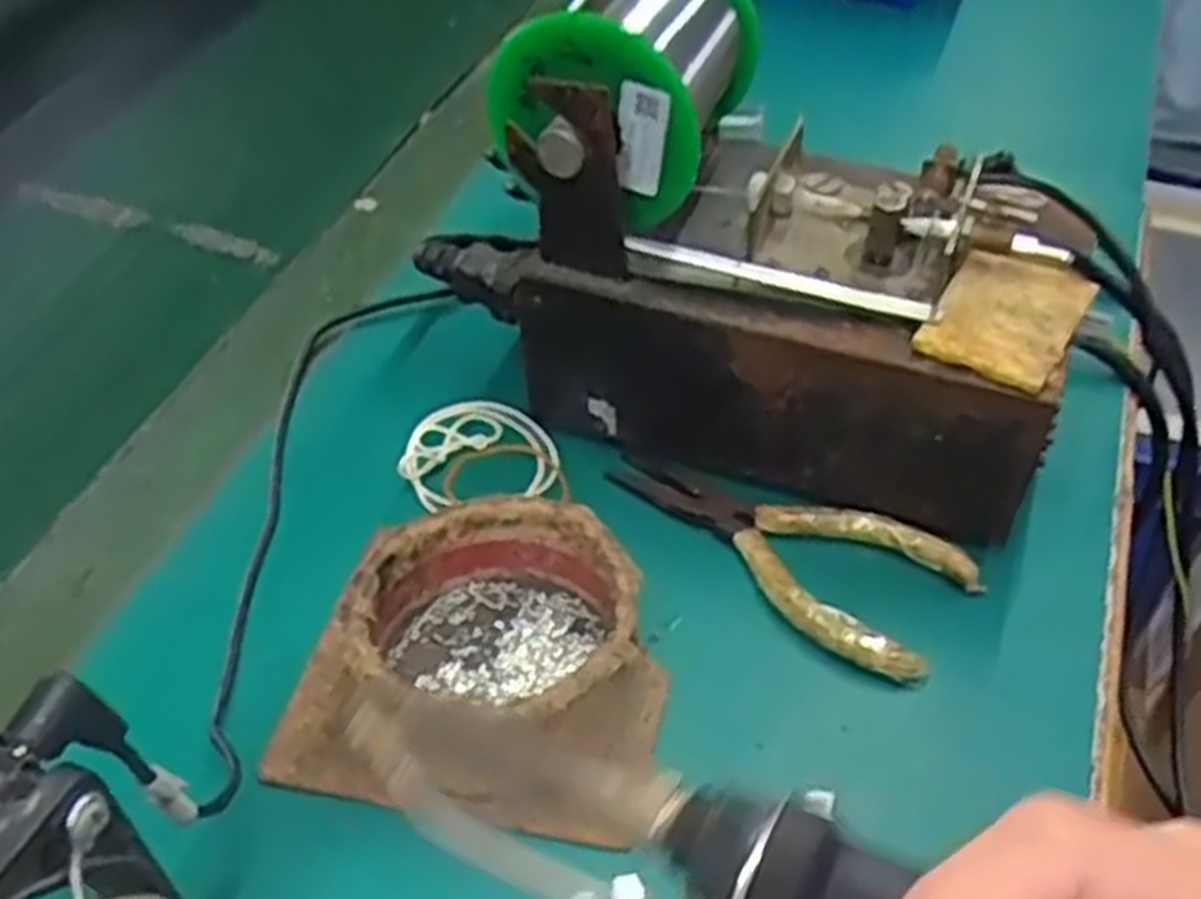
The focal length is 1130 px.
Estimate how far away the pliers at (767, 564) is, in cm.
38.4
